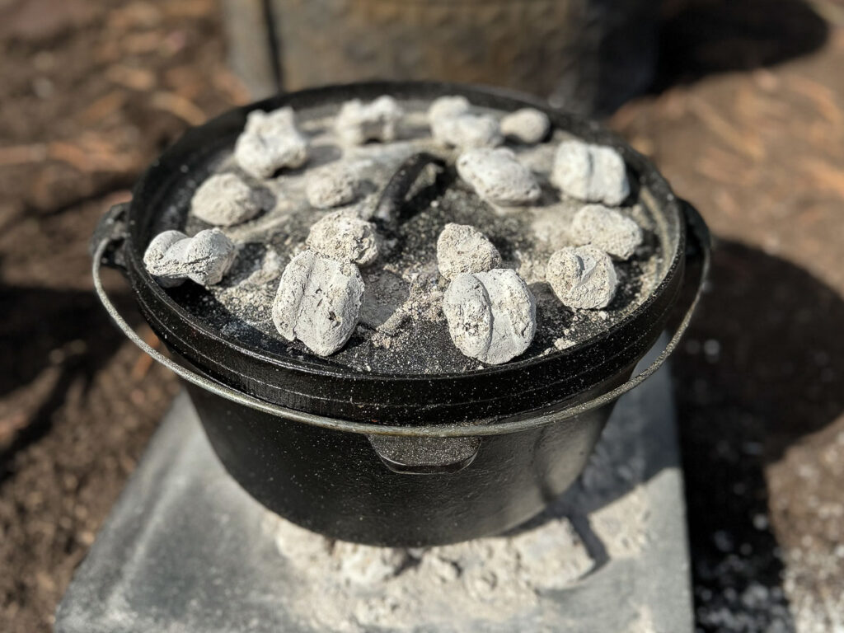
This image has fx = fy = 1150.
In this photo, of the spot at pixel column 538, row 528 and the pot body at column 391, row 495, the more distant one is the spot at pixel column 538, row 528.
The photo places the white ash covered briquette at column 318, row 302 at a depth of 22.5 in.
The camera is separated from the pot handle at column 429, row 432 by 22.1 in.
